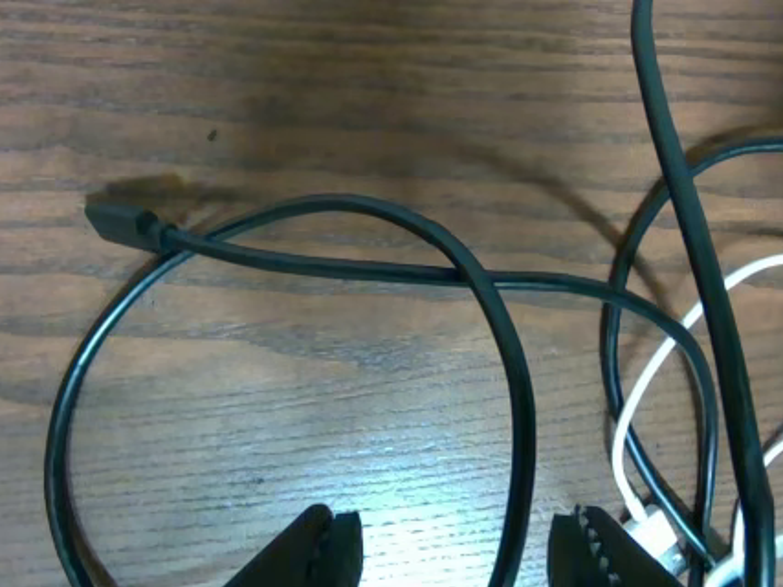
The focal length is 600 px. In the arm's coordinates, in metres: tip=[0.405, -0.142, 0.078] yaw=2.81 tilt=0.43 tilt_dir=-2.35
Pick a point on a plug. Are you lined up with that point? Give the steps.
Plug: at (127, 226)
Spot straight below the gripper: (396, 423)
Gap right in the image ≈ -0.072 m
Gap up in the image ≈ 0.057 m
Image right, in the arm's axes = (cos(yaw), sin(yaw)) = (cos(2.81), sin(2.81)) = (-0.946, 0.326)
Image up, in the arm's axes = (-sin(yaw), cos(yaw)) = (-0.326, -0.946)
Move = gap right · image right + gap up · image up = -0.072 · (-0.946, 0.326) + 0.057 · (-0.326, -0.946) = (0.050, -0.077) m
Goal = tip + move = (0.405, -0.142) + (0.050, -0.077) = (0.455, -0.219) m
Distance to move = √(0.050² + (-0.077)²) = 0.092 m
Lined up (within 0.02 m)? 0.092 ≥ 0.02, so no
